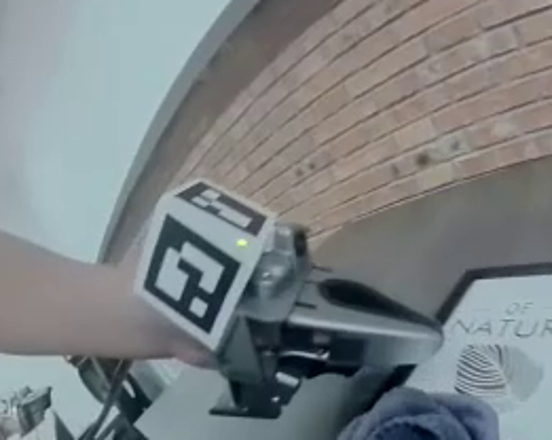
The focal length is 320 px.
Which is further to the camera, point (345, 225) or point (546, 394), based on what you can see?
point (345, 225)

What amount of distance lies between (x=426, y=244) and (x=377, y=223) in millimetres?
341

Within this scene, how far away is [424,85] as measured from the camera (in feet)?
2.40

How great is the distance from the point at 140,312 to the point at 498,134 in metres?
0.76

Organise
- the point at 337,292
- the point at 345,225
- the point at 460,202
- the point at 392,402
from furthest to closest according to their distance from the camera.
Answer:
1. the point at 345,225
2. the point at 460,202
3. the point at 337,292
4. the point at 392,402

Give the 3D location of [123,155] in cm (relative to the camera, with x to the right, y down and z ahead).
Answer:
(-69.9, -31.7, 158.7)

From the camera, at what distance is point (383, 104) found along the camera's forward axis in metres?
0.82

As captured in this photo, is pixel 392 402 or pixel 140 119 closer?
pixel 392 402

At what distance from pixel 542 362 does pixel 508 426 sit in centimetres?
5.2

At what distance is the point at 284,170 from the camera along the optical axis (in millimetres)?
1154

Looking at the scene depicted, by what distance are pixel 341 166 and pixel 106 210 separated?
162.4 centimetres

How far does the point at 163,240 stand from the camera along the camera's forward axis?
185mm

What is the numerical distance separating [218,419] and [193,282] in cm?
26.7

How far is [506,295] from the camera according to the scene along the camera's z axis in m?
0.22

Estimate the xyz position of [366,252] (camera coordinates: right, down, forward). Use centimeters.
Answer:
(17.1, 5.8, 60.7)

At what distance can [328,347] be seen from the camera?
17.9 centimetres

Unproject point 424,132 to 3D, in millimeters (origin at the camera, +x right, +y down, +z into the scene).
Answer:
(345, -237, 769)

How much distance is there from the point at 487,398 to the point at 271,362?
14.2 centimetres

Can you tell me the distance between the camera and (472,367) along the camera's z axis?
17.1 cm

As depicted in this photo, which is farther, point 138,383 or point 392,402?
point 138,383

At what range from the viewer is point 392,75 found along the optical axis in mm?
777

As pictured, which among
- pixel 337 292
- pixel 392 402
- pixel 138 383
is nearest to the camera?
pixel 392 402

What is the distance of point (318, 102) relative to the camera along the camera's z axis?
0.96m
